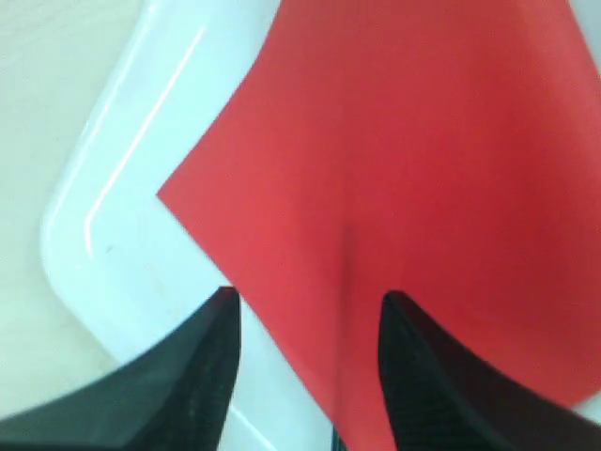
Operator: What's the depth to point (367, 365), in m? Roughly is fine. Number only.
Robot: 0.15
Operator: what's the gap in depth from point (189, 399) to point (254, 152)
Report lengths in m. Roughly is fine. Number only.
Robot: 0.09
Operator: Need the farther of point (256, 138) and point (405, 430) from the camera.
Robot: point (256, 138)
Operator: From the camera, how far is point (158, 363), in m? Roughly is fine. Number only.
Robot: 0.08
